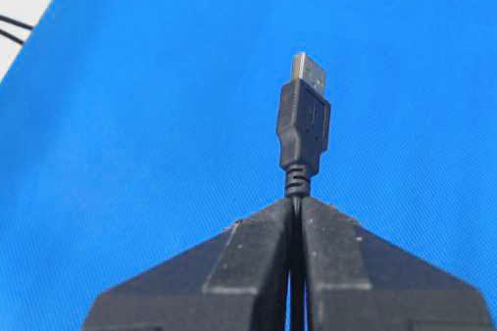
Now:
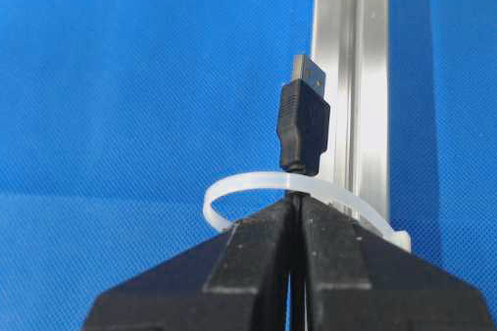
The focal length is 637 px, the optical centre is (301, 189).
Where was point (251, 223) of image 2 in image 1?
on the gripper
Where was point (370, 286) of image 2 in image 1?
on the gripper
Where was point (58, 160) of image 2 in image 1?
out of view
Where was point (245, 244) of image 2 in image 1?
on the gripper
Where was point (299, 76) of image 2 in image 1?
moved
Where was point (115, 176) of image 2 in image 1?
out of view
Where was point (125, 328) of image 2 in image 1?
on the gripper
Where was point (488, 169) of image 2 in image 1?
out of view
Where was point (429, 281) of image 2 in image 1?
on the gripper
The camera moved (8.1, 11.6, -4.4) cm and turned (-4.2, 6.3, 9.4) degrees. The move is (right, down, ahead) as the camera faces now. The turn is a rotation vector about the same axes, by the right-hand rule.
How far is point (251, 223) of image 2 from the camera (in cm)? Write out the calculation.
In image 1: it moves with the camera, so can't triangulate
Depth ≈ 12.6 cm
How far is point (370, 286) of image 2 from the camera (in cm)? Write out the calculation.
In image 1: it moves with the camera, so can't triangulate
Depth ≈ 8.4 cm
